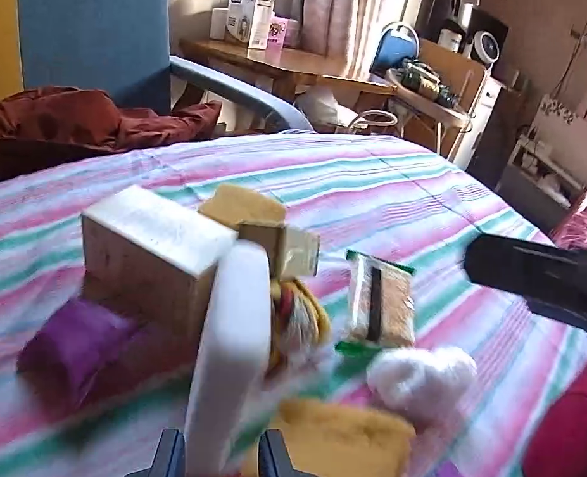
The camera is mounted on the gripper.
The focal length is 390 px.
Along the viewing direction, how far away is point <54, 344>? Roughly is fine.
About 6 in
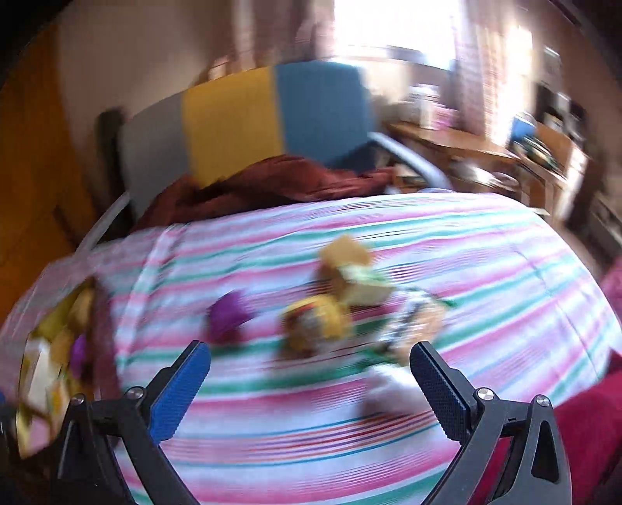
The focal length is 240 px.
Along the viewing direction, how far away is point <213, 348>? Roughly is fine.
About 10 in
